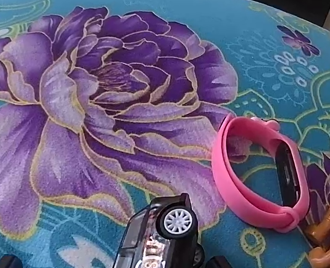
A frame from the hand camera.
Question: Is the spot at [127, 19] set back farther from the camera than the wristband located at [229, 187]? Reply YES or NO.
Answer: YES

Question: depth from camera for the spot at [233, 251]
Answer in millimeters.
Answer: Roughly 120mm.

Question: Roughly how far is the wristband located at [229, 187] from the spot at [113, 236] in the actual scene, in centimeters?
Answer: roughly 5.7cm

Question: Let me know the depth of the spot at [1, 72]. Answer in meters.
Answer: Looks like 0.174m.

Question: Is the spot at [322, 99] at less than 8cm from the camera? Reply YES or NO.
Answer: NO

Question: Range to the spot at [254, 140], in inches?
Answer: About 6.4in from the camera.

